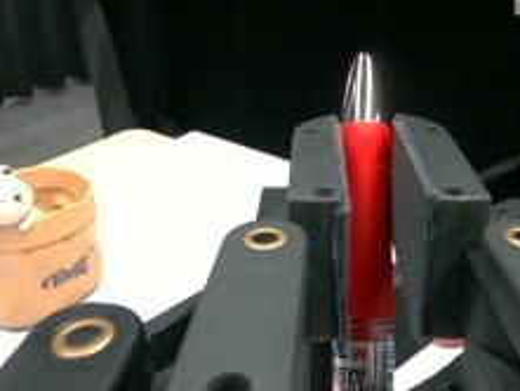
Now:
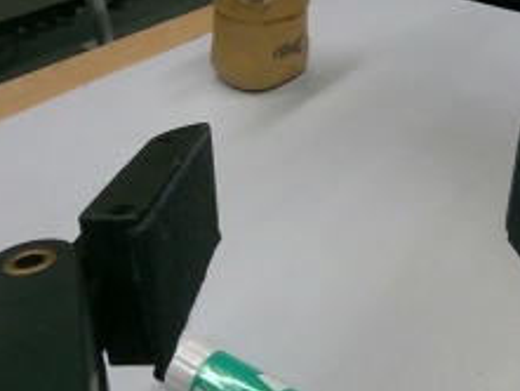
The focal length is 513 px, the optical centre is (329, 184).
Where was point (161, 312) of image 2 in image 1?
on the gripper
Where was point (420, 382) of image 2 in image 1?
out of view
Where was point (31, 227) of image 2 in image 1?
out of view
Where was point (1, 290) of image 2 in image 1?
on the gripper
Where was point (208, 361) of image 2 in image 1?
out of view
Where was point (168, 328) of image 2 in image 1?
on the gripper
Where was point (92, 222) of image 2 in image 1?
on the gripper
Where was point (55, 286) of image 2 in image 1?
on the gripper
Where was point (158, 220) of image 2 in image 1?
on the gripper
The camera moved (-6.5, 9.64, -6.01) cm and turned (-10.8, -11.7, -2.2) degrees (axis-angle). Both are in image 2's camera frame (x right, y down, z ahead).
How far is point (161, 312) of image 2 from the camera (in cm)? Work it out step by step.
Same point in image 1: it moves with the camera, so can't triangulate
Depth by eye ≈ 8.0 cm
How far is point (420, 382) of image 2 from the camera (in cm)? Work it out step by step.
Same point in image 1: out of view, so can't triangulate
Depth by eye ≈ 22.9 cm
